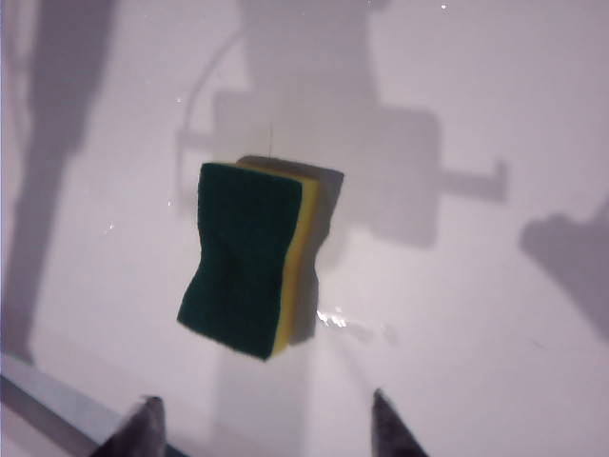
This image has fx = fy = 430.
How far is point column 281, row 201 from the sponge at column 249, row 260? 37 mm
Say the depth of point column 221, row 209. 235 mm
For this image, determine the depth of the sponge at column 249, row 260. 230 mm
Which has more distance from the camera: point column 241, row 184 or point column 228, row 149? point column 228, row 149
Camera-to-point column 208, row 233 range? 241 mm
Depth of point column 219, row 255 from the viewer? 239 mm
